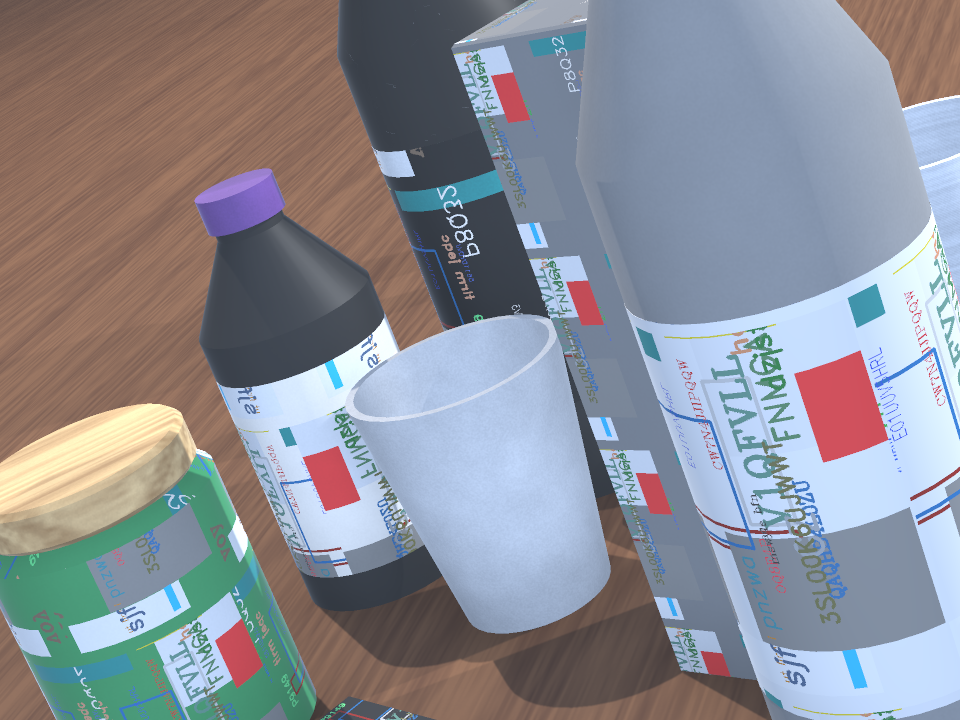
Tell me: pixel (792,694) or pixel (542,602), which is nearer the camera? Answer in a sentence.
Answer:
Pixel (792,694) is nearer the lens.
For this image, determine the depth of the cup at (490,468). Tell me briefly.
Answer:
About 634 mm from the camera.
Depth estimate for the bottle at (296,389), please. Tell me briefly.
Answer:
Depth: 692 mm.
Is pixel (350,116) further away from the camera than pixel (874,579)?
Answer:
yep
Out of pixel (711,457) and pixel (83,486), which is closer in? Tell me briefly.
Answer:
pixel (711,457)
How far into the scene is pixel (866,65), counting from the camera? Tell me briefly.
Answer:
Around 434 mm.
